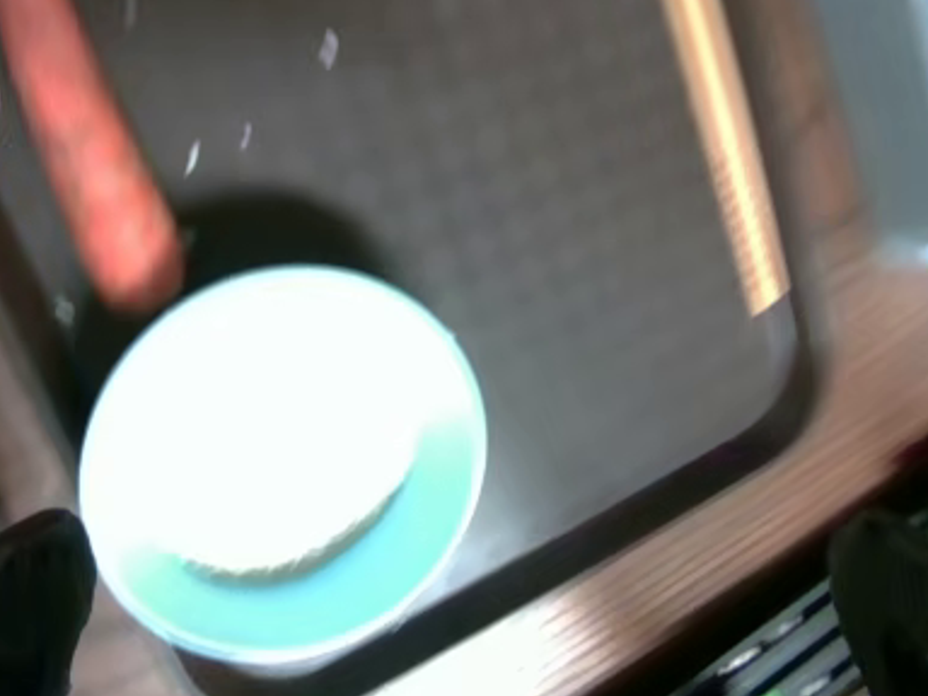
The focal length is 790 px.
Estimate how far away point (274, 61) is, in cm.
26.6
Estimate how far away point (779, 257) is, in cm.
35.3
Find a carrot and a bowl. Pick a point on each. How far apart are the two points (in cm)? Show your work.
Carrot: at (119, 223), depth ≈ 23.0 cm
Bowl: at (293, 619), depth ≈ 25.5 cm
Difference in the image plane ≈ 13.6 cm
Depth difference = 25.5 − 23.0 = 2.5 cm
Total distance = √(difference in the image plane² + depth difference²) = √(13.6² + 2.5²) = 13.8 cm
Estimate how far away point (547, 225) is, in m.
0.310
